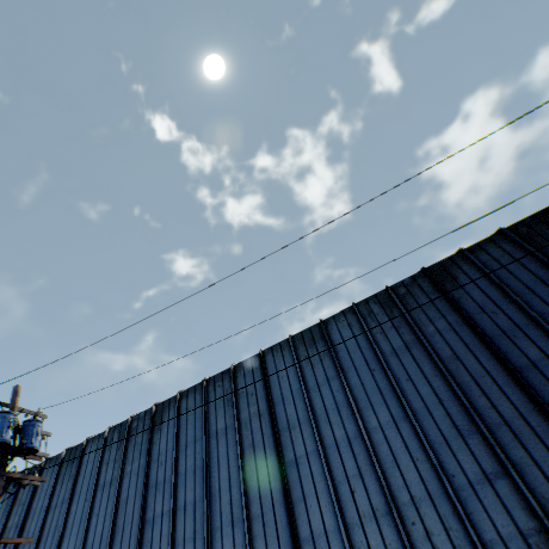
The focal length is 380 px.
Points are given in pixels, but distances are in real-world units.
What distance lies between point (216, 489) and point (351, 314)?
26.4 ft

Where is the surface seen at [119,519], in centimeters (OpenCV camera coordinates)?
(-586, 933, 1344)

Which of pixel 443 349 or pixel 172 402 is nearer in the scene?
pixel 443 349

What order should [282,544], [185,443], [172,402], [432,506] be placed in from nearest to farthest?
[432,506], [282,544], [185,443], [172,402]

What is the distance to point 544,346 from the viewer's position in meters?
10.9

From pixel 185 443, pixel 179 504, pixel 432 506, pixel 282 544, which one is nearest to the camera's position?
pixel 432 506

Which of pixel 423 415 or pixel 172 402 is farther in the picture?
pixel 172 402

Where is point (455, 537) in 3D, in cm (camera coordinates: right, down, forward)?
(411, 607, 878)

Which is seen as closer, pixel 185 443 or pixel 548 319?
pixel 548 319

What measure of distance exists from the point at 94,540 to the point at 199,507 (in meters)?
4.91

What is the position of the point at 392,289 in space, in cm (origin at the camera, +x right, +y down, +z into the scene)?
(442, 65, 1504)

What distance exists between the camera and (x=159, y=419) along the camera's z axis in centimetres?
1623

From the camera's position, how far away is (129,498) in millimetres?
13938

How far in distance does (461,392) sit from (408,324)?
9.88 feet

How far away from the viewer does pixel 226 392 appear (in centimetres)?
1544

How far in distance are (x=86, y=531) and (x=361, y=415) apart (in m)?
11.6

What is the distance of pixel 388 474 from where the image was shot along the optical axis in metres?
10.4

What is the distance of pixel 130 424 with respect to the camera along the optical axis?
16931 millimetres

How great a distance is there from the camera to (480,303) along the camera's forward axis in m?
12.8

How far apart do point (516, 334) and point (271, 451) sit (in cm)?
823

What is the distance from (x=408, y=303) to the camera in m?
14.2

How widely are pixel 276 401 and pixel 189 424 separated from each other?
4.09 metres

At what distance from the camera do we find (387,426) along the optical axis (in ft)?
37.2
